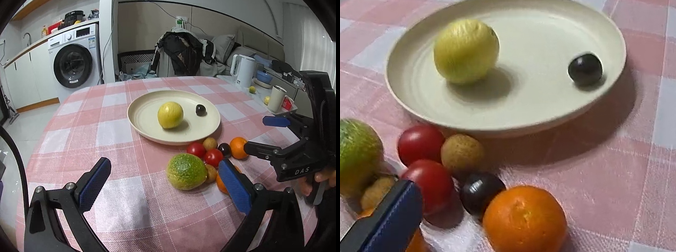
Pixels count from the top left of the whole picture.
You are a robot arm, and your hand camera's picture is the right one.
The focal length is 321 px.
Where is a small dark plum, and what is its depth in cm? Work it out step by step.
Position in the image: (585, 69)
Opposite edges: (571, 79), (601, 64)
Size in the image = sqrt((601 - 571)**2 + (79 - 64)**2) = 34 px
Physical size ~ 2.5 cm
Depth = focal length * physical size / size in the image = 321 * 2.5 / 34 = 23.6 cm
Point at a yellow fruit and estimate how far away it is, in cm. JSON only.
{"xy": [466, 49], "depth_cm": 22.0}
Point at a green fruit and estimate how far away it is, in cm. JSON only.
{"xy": [347, 155], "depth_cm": 14.6}
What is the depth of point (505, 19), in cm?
32.1
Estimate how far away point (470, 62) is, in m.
0.223
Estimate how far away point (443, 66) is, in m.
0.226
